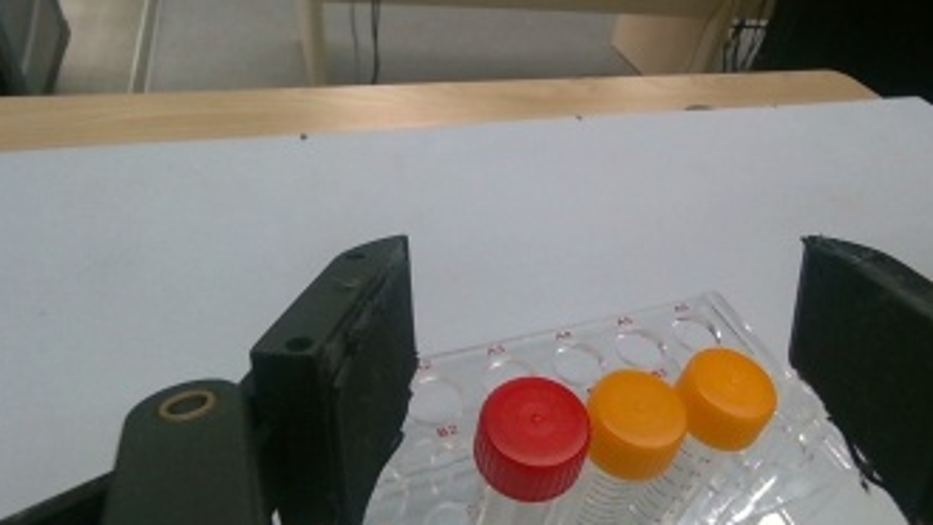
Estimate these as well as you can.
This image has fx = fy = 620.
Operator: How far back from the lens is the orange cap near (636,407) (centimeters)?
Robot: 12.5 centimeters
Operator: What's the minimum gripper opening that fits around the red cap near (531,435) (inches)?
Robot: 0.8 inches
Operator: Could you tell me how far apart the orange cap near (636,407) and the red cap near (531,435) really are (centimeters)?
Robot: 2.6 centimeters
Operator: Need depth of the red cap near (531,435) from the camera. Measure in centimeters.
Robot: 11.0 centimeters
